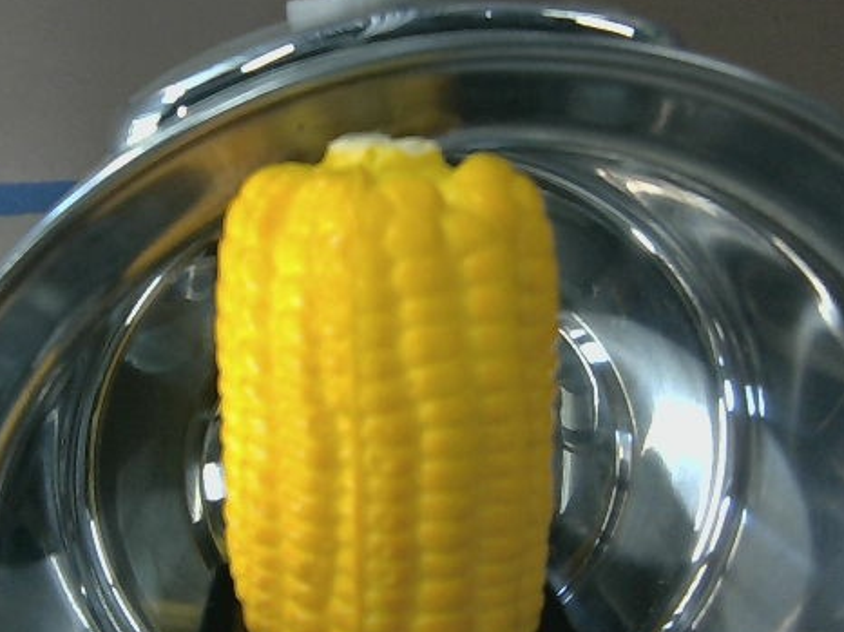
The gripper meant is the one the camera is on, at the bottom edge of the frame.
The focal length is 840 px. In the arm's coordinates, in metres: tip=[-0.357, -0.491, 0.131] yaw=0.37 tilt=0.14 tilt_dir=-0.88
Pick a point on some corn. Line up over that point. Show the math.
Corn: pixel (386, 297)
Going straight down, the gripper lands at: (374, 609)
Error right in the image: about -0.003 m
Error up in the image: about 0.068 m
Image right, in the arm's axes = (cos(yaw), sin(yaw)) = (cos(0.37), sin(0.37)) = (0.932, 0.362)
Image up, in the arm's axes = (-sin(yaw), cos(yaw)) = (-0.362, 0.932)
Move = error right * image right + error up * image up = -0.003 * (0.932, 0.362) + 0.068 * (-0.362, 0.932) = (-0.027, 0.062) m
Goal = tip + move = (-0.357, -0.491) + (-0.027, 0.062) = (-0.384, -0.429) m
Length of the move = sqrt((-0.027)^2 + 0.062^2) = 0.068 m
Lined up before the move (within 0.02 m)? 0.068 >= 0.02, so no
